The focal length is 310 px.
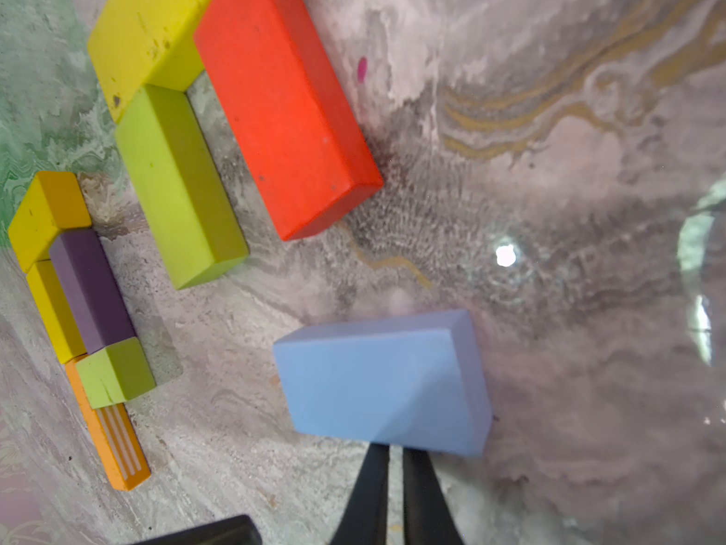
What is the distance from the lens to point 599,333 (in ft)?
0.20

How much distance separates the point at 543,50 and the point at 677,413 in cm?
7.3

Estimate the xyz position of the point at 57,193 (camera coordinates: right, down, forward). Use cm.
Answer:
(-16.2, -4.0, 18.4)

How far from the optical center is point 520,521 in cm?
8.2

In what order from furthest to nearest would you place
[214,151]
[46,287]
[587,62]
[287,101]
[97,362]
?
[46,287] → [97,362] → [214,151] → [287,101] → [587,62]

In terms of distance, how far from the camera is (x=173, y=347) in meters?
0.17

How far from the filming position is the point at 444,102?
70 millimetres

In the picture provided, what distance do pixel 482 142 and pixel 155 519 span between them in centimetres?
31.9

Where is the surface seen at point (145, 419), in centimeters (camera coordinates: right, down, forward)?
(-13.6, 8.7, 21.5)

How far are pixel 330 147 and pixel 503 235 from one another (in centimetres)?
4.4

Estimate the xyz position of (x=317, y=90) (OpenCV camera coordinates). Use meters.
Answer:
(-0.010, -0.040, 0.074)

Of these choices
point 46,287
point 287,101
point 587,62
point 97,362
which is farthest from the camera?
point 46,287

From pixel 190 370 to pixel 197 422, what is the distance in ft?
0.10

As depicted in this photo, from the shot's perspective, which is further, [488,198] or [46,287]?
[46,287]

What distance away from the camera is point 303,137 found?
76 mm

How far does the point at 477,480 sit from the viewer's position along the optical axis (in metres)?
0.09

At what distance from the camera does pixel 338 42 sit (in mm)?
82

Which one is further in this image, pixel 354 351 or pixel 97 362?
pixel 97 362

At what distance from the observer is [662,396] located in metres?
0.06

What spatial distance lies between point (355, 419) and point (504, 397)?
1.56 inches

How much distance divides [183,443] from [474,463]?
0.574ft

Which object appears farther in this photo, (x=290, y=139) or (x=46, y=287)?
(x=46, y=287)

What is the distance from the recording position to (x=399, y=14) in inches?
2.82
